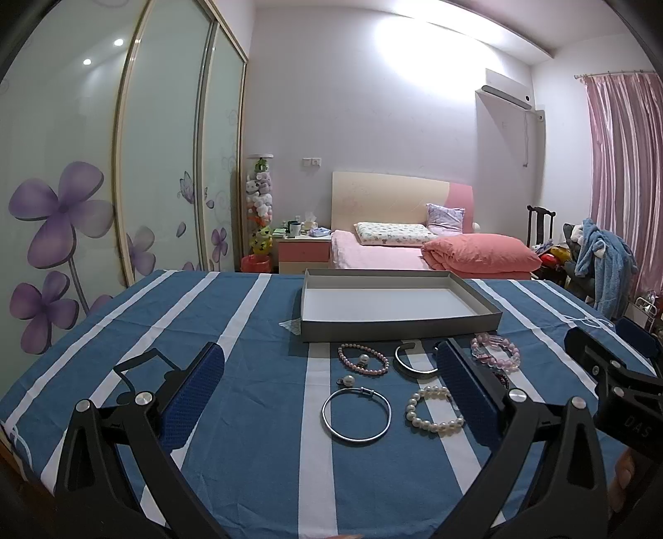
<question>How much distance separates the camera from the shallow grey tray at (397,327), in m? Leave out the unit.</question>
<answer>0.33</answer>
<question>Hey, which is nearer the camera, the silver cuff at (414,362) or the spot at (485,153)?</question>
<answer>silver cuff at (414,362)</answer>
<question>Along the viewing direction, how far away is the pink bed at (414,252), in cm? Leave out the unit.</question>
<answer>182</answer>
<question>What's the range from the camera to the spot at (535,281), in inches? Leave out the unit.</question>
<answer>23</answer>
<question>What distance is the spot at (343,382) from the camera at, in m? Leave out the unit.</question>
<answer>0.26</answer>
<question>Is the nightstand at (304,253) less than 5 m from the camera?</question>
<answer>yes</answer>
